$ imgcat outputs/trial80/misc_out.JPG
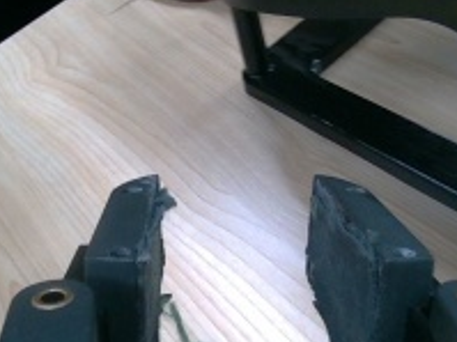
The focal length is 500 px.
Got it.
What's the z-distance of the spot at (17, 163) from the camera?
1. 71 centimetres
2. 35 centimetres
2
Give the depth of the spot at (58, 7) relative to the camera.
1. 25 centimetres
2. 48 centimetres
2
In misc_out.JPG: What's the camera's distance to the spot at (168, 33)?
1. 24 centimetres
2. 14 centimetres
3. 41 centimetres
3
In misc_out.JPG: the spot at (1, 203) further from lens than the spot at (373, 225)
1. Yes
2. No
1
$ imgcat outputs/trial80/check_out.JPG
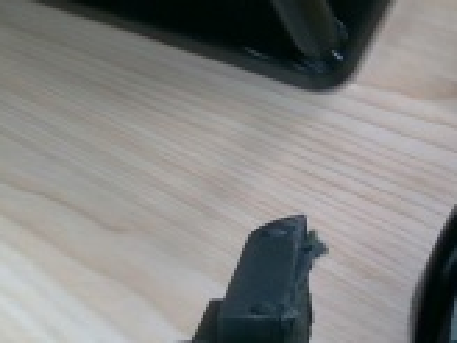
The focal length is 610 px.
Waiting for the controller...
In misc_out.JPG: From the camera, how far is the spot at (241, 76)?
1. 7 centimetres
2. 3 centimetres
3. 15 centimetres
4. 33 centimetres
4
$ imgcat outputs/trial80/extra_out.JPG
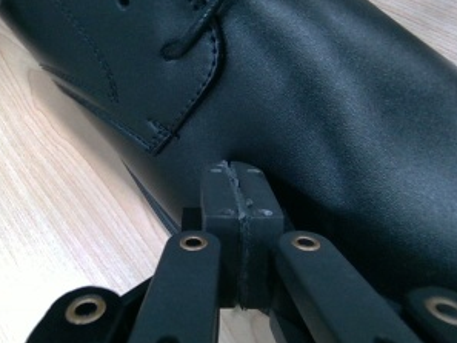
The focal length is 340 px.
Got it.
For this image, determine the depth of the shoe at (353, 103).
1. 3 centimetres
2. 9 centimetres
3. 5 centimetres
2
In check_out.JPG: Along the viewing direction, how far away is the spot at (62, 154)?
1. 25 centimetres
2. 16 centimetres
1
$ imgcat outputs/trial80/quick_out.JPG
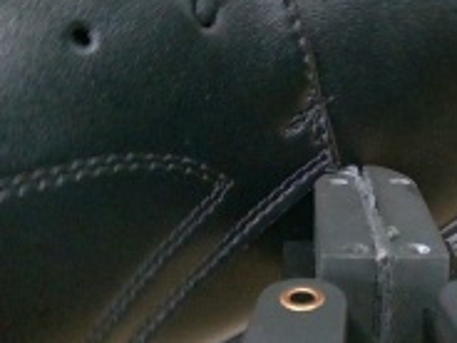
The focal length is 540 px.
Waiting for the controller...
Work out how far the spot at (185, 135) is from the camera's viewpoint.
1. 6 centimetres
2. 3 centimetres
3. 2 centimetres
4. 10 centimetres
4
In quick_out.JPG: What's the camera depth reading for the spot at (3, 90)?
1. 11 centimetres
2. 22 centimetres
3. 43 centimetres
1
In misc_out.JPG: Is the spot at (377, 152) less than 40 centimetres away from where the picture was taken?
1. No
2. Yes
2
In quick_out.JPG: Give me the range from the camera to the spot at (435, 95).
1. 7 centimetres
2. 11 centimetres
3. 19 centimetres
2
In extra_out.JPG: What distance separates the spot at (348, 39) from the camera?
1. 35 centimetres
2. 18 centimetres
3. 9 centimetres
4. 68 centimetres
3
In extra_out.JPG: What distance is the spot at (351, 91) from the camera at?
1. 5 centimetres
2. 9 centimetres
2
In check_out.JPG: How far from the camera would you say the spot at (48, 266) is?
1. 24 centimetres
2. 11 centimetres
1
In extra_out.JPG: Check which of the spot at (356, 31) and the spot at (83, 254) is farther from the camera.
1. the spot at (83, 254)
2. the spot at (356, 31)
1
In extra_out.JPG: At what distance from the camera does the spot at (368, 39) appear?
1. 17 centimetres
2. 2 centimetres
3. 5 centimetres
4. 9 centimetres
4
